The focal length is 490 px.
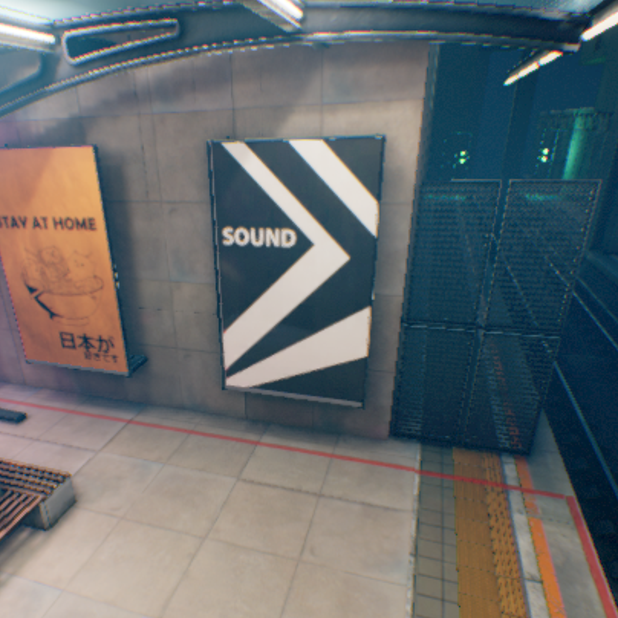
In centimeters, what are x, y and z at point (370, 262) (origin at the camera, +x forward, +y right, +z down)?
(792, 89, -67)

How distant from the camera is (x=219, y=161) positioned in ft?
26.0

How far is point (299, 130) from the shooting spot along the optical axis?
8393 mm

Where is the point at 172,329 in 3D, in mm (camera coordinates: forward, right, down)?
(10116, -2950, 466)

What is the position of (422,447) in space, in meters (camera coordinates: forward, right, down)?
(9.70, 2.17, 2.76)

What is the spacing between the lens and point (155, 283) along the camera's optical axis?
32.3 ft

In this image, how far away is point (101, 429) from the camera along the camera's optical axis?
9.83 meters

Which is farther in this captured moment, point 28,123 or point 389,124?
point 28,123

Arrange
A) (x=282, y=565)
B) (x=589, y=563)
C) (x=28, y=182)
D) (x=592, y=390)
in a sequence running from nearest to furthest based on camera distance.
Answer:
(x=282, y=565)
(x=589, y=563)
(x=28, y=182)
(x=592, y=390)

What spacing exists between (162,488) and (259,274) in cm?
413

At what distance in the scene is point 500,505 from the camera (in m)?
8.19

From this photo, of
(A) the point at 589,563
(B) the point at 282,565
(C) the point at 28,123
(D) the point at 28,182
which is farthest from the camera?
(C) the point at 28,123

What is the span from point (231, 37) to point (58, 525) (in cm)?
761

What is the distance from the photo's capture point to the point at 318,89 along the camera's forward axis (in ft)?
26.7

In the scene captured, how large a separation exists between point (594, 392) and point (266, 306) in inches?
429

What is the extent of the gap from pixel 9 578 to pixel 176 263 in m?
6.09

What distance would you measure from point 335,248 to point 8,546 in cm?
690

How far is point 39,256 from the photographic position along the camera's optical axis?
9229mm

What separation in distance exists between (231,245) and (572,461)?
29.4ft

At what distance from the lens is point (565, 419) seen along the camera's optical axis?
12965 millimetres

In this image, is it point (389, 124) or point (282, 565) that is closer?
point (282, 565)

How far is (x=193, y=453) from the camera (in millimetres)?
9137

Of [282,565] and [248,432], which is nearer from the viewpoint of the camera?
[282,565]
